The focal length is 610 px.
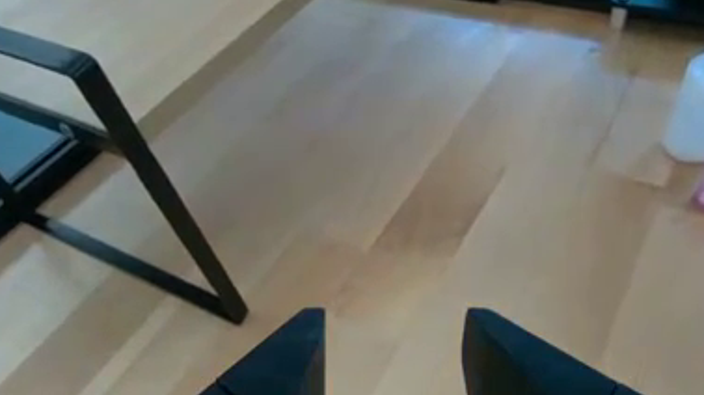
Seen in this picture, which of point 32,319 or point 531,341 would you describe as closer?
point 531,341

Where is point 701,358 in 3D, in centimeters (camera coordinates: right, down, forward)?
(17.0, 7.9, 29.1)

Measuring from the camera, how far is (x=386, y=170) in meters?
0.416

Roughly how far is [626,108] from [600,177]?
7.5 centimetres

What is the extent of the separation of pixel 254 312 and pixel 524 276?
0.155m

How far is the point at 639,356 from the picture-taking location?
0.295 meters

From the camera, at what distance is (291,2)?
0.984 feet

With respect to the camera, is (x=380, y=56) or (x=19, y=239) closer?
(x=19, y=239)

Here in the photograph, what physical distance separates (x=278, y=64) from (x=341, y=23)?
7.8 centimetres

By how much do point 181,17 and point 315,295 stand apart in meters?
0.164

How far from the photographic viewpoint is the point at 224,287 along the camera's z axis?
1.035 ft

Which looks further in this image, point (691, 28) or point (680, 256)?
point (691, 28)

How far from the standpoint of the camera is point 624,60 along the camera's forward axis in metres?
0.470

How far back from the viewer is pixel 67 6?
32.0 cm

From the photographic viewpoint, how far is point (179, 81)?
253mm

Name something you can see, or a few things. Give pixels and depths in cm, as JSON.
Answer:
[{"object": "shelf", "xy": [187, 12], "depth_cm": 29.7}]

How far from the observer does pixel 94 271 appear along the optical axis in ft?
1.255

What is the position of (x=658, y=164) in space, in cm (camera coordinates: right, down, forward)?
(19.5, -2.0, 38.8)
